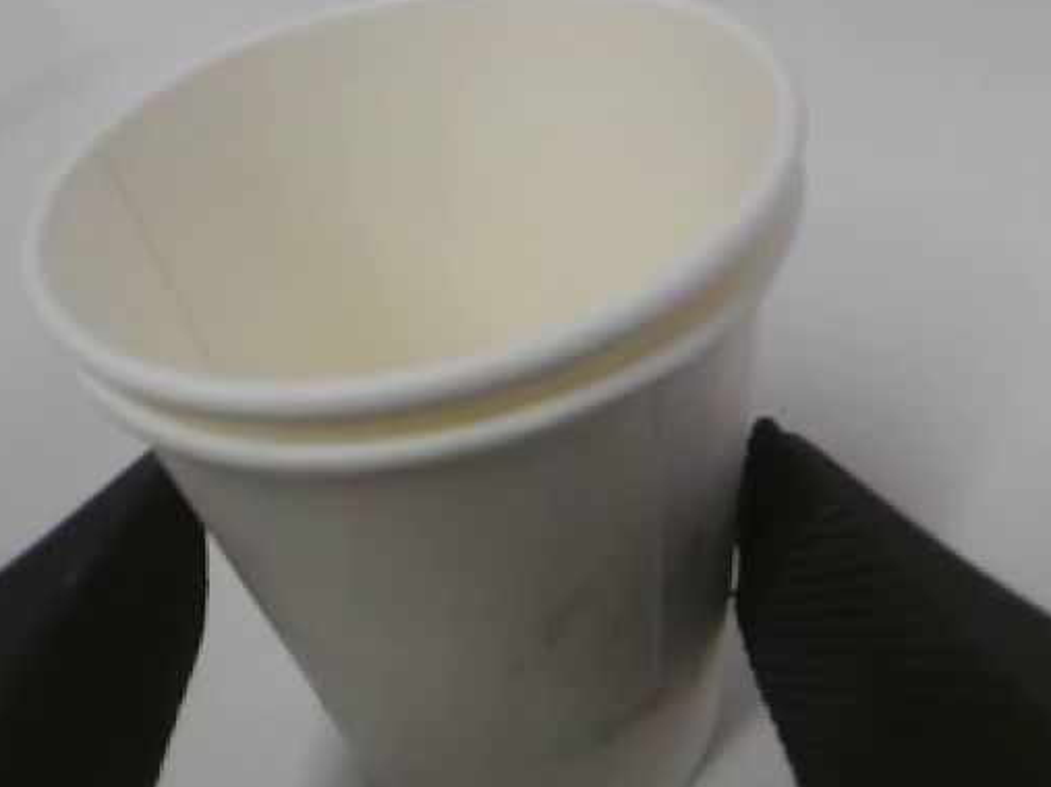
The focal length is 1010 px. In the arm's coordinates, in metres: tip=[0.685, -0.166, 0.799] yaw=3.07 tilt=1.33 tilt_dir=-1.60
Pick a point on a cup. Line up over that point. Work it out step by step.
Cup: at (417, 272)
Spot straight below the gripper: (507, 676)
Offset right in the picture ≈ -0.004 m
Offset up in the picture ≈ 0.030 m
Picture right, in the arm's axes = (cos(yaw), sin(yaw)) = (cos(3.07), sin(3.07)) = (-0.997, 0.072)
Picture up, in the arm's axes = (-sin(yaw), cos(yaw)) = (-0.072, -0.997)
Move = offset right × picture right + offset up × picture up = -0.004 × (-0.997, 0.072) + 0.030 × (-0.072, -0.997) = (0.002, -0.030) m
New position = tip + move = (0.685, -0.166) + (0.002, -0.030) = (0.687, -0.196) m
Distance to move = √(0.002² + (-0.030)²) = 0.030 m
Lined up before the move (within 0.02 m)? 0.030 ≥ 0.02, so no
